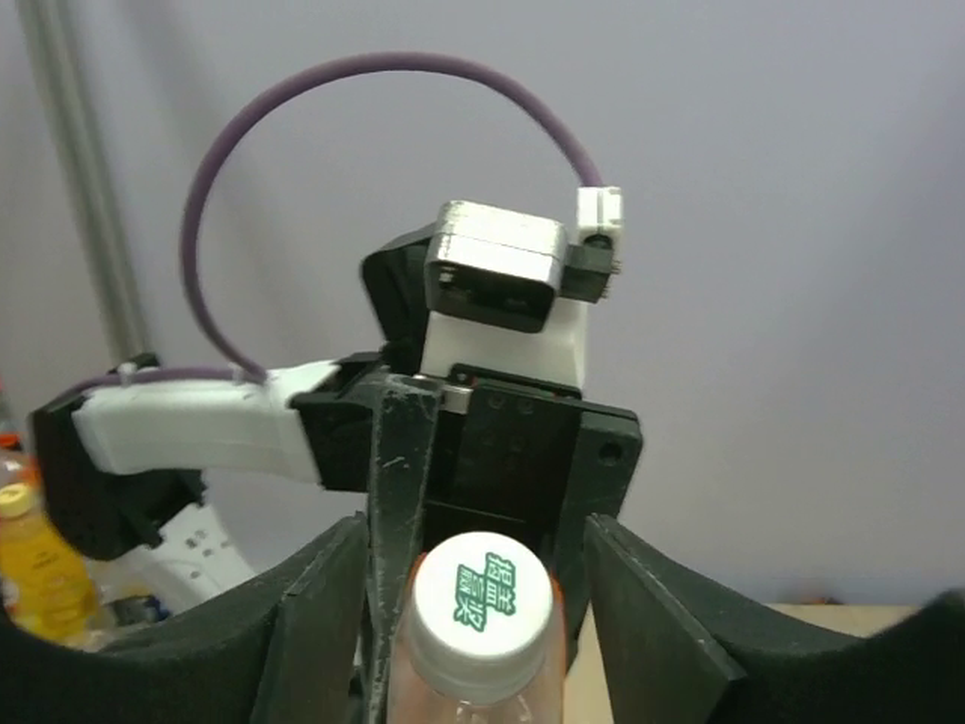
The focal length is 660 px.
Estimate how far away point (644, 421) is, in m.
0.74
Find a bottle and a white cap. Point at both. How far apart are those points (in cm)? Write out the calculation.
Bottle: at (45, 584), depth ~ 65.0 cm
White cap: at (481, 602), depth ~ 12.6 cm
Gap in the image plane ~ 47.4 cm
Depth gap = 65.0 - 12.6 = 52.4 cm
Total distance = sqrt(gap in the image plane**2 + depth gap**2) = sqrt(47.4**2 + 52.4**2) = 70.7 cm
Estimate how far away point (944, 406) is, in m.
0.71
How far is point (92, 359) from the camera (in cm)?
81.2
